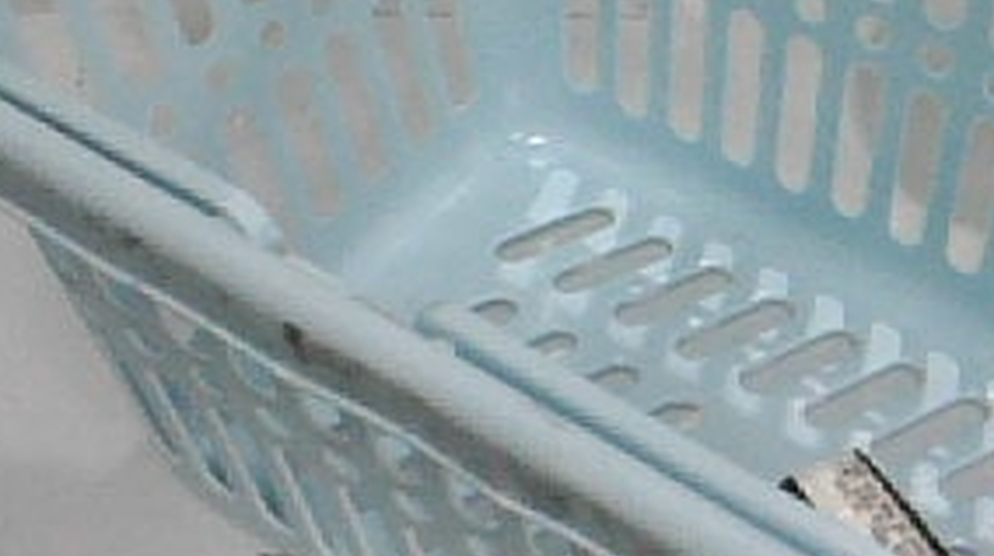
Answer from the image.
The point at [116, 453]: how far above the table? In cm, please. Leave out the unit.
0.0
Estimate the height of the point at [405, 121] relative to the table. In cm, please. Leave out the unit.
3.2
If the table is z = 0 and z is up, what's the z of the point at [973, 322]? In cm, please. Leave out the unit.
1.7
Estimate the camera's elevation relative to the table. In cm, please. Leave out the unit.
38.8
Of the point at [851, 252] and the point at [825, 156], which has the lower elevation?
point at [851, 252]
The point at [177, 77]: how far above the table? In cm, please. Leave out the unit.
10.2
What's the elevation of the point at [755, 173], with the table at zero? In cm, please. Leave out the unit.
2.8
